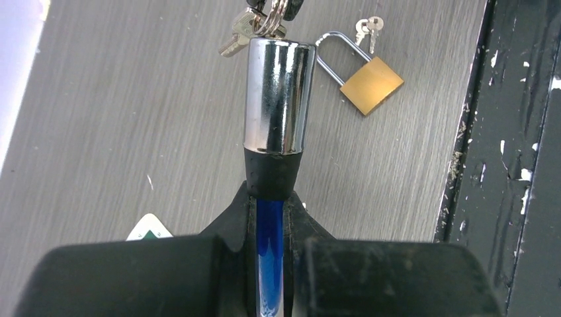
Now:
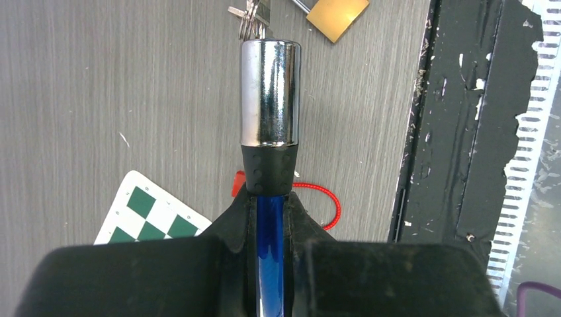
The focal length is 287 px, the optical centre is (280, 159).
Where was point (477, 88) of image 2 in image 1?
[523, 178]
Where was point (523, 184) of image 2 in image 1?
out of view
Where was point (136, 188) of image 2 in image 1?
[149, 232]
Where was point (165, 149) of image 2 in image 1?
[184, 197]
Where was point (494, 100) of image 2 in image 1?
[544, 195]
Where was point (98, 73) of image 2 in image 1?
[142, 118]
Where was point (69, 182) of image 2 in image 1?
[91, 215]
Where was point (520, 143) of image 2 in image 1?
out of view
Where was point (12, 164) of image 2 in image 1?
[48, 190]
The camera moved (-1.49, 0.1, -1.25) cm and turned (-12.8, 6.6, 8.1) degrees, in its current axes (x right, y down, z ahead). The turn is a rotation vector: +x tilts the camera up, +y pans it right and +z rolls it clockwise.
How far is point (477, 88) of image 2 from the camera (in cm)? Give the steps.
Same point in image 1: (523, 178)
Lens distortion: small
Without the rotation = (523, 178) rotated by (12.8, -6.6, -8.1) degrees = (472, 84)
Parallax in x = 472 − 477 = -5 px, too small to triangulate
Estimated depth ≈ 31.3 cm
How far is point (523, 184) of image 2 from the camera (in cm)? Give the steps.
Same point in image 1: out of view, so can't triangulate
Estimated depth ≈ 31.6 cm
